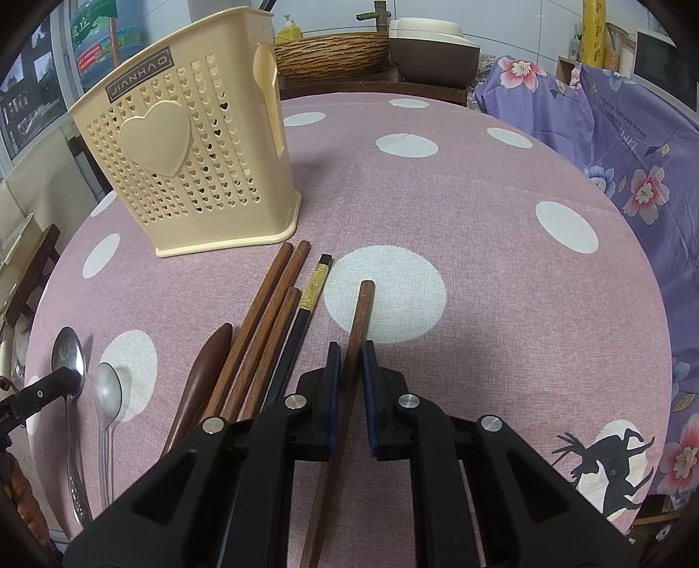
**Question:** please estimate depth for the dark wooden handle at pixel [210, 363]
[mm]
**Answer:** 120

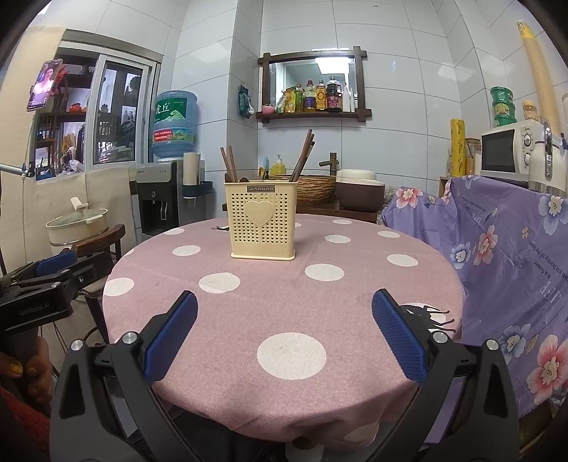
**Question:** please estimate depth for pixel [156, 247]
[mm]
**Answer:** 495

